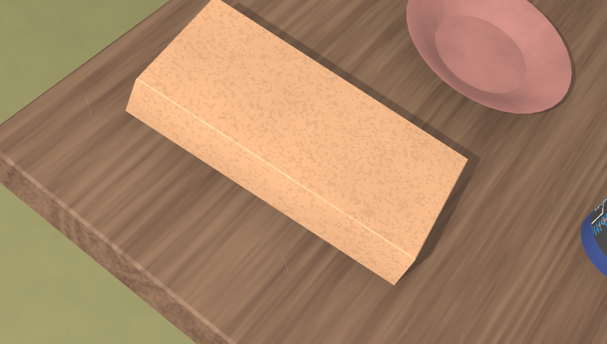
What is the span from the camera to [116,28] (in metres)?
1.884

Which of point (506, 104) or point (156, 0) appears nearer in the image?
point (506, 104)

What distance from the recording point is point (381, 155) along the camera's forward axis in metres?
0.706

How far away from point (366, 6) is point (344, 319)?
297 mm

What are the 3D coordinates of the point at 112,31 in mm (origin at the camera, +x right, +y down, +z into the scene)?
(-350, -257, 1876)

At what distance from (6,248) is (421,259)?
0.998 meters

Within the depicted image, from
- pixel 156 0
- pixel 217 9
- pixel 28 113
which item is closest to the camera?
pixel 28 113

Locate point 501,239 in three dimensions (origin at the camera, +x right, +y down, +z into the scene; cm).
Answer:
(14.5, 5.0, 74.9)

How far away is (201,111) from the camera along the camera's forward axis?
675 millimetres

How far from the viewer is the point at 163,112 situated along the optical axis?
68.2 cm

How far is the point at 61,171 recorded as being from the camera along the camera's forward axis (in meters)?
0.654

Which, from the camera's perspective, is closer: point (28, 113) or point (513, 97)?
point (28, 113)

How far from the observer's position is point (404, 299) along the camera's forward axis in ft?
2.258

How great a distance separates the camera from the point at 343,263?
2.259 ft

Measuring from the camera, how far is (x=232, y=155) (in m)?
0.679

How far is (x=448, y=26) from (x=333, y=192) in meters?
0.253

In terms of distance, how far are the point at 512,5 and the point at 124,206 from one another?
41.3 centimetres
